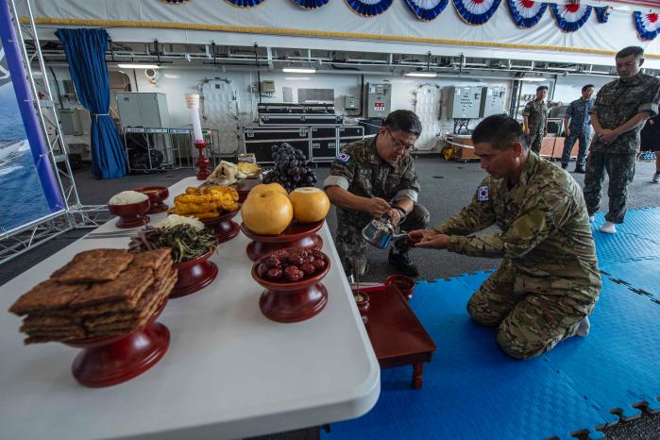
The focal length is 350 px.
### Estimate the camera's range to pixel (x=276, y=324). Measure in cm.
63.2 cm or so.

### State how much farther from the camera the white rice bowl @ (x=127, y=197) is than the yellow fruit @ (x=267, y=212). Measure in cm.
29.6 cm, approximately.

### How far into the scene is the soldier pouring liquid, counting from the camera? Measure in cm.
Around 185.9 cm.

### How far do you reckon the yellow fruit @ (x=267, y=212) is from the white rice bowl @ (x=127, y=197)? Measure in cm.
Approximately 55.0 cm.

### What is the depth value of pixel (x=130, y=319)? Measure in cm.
I'd say 47.9 cm.

